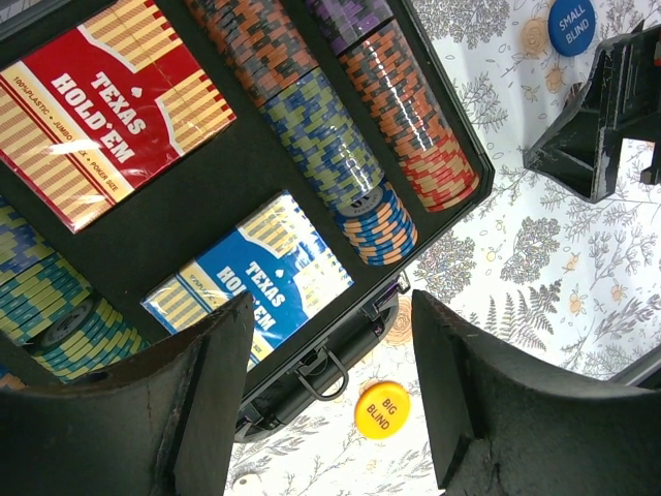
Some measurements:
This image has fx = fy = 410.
The distance separating the blue chip located at [572, 21] from the fingertips is 13 in.
